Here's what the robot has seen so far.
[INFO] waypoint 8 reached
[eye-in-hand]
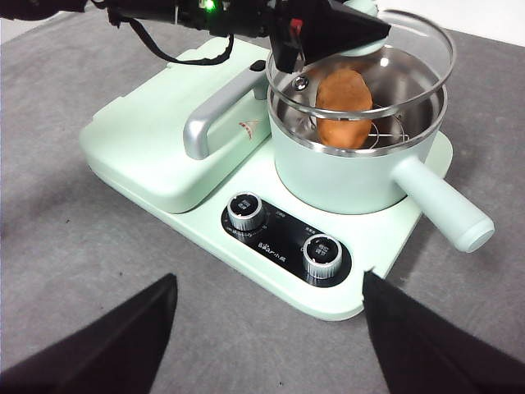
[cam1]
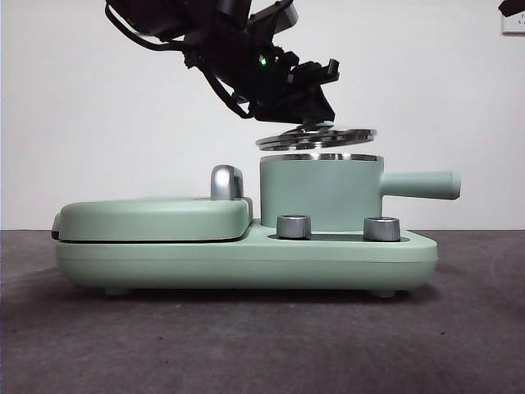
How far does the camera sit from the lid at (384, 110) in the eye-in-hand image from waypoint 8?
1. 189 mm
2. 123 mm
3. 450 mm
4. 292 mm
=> 4
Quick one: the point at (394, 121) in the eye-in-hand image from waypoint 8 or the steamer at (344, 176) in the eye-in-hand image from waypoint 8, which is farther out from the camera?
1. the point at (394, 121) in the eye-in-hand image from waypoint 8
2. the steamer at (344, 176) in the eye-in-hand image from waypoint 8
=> 1
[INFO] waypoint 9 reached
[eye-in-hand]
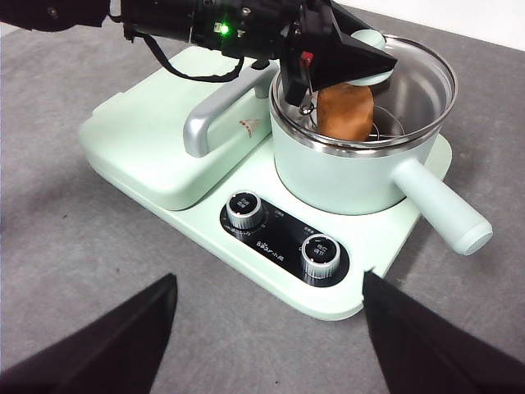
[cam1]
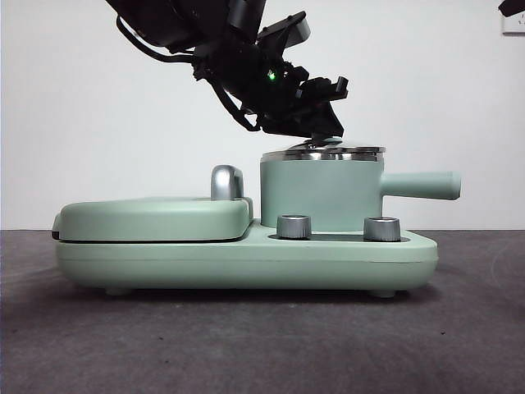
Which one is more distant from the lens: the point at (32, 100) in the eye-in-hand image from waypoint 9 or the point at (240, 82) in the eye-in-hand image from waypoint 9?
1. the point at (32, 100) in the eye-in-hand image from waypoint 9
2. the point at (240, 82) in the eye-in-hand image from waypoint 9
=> 1
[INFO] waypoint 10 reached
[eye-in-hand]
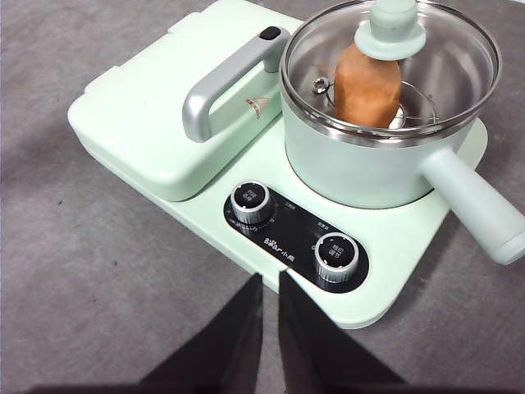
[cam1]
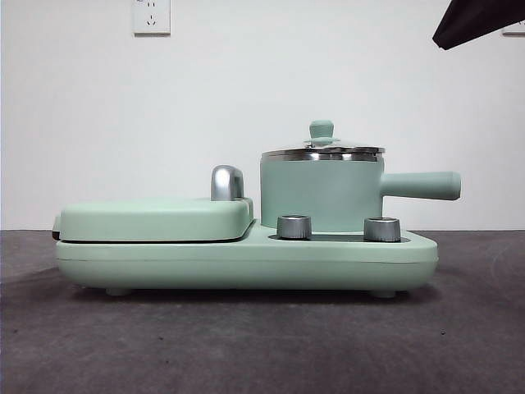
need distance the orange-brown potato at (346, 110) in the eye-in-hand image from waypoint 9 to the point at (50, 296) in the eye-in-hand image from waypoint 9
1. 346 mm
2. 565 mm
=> 1
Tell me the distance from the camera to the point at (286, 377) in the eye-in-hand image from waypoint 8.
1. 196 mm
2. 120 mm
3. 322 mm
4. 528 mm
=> 3
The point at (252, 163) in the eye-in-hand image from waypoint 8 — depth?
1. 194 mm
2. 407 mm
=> 2
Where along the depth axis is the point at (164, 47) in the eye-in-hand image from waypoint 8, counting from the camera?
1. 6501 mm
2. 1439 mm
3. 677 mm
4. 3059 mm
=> 3
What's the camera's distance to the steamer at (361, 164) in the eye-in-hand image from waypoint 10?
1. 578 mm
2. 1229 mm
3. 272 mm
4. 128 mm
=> 3
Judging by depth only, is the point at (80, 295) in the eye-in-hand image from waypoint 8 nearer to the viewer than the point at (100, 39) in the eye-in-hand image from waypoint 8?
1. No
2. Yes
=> 2
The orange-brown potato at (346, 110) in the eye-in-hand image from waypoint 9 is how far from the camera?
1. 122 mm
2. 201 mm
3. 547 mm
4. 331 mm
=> 4
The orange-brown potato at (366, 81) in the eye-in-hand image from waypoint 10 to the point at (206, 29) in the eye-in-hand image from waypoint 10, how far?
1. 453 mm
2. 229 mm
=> 2
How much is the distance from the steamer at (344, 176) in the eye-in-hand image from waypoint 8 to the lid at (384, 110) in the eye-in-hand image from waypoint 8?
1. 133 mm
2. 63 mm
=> 2
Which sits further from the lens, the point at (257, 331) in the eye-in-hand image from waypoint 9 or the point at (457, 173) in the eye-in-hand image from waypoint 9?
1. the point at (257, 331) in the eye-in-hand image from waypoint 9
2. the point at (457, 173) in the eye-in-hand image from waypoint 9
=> 2
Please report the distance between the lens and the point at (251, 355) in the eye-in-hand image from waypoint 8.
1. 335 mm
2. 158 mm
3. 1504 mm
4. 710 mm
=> 1
